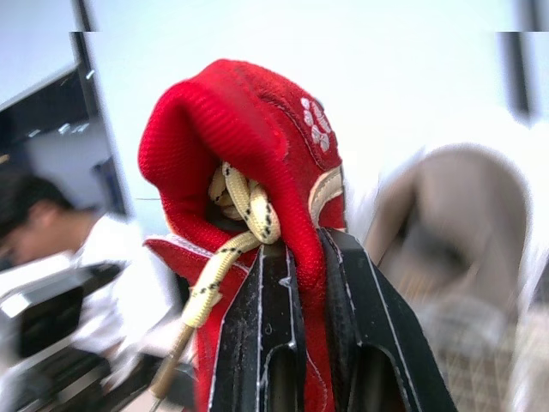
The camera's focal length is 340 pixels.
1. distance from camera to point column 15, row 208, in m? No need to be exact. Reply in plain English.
I'd say 0.84 m.
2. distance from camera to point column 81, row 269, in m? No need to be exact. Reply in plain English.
I'd say 0.19 m.
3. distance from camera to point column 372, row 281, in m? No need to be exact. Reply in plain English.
I'd say 0.07 m.
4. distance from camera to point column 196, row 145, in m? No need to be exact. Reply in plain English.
I'd say 0.08 m.
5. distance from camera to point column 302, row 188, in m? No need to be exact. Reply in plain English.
I'd say 0.08 m.
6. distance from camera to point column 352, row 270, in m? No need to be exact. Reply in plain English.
I'd say 0.07 m.
